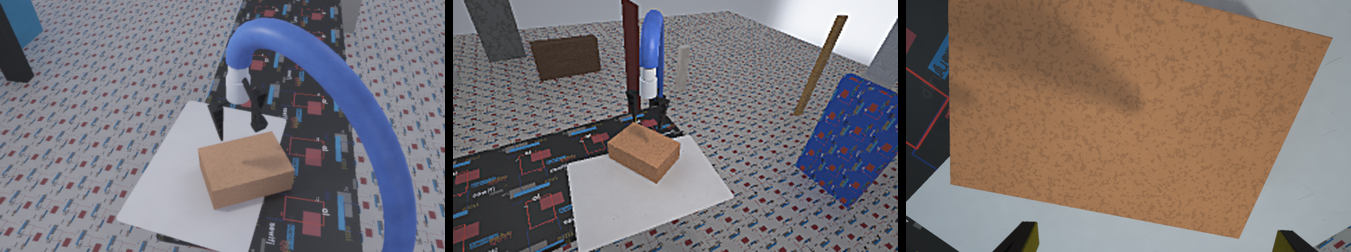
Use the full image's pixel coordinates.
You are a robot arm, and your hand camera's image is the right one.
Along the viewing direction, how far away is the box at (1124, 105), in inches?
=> 7.4 inches.
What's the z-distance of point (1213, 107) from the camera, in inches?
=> 7.4 inches.
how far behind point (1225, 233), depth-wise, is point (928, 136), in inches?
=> 2.6 inches.
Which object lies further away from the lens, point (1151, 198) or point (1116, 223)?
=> Point (1116, 223).
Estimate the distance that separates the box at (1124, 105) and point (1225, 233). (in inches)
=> 5.3 inches.
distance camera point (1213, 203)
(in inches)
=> 8.4 inches.
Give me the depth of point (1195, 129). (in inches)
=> 7.6 inches.
